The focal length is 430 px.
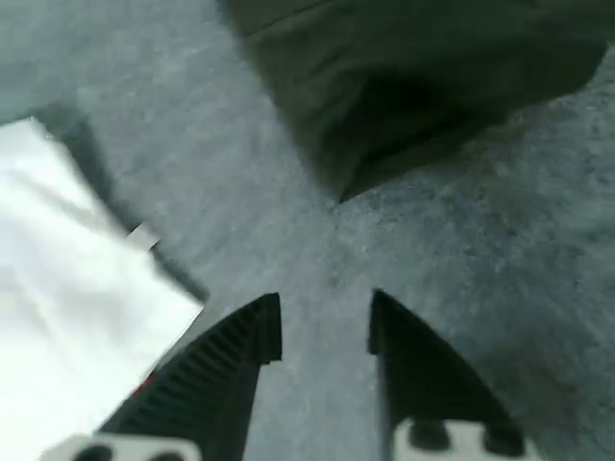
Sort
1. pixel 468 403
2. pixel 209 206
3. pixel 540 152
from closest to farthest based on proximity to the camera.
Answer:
pixel 468 403 → pixel 540 152 → pixel 209 206

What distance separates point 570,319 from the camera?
219 millimetres

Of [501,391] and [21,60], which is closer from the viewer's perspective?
[501,391]

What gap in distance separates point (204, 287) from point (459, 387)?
0.596ft

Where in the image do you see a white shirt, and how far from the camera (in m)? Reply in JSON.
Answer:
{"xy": [67, 307], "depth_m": 0.217}

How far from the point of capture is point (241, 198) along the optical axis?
0.241 m

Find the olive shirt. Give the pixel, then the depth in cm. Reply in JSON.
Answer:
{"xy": [423, 78], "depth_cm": 21.9}

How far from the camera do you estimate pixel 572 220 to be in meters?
0.216

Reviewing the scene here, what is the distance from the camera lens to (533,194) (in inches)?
8.57

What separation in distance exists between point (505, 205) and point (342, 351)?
0.115 m

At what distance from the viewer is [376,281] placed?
23.3 cm

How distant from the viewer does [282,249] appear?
0.239 metres

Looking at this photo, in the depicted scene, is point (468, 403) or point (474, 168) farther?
point (474, 168)

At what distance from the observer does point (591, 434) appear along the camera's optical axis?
22.0 centimetres

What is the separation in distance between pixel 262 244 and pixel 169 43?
0.405ft

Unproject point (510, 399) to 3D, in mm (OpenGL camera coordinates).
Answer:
(106, -87, -225)

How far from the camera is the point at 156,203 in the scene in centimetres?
24.9

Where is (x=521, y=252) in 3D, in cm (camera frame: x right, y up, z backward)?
(10.9, -1.1, -22.0)

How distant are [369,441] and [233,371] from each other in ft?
0.551
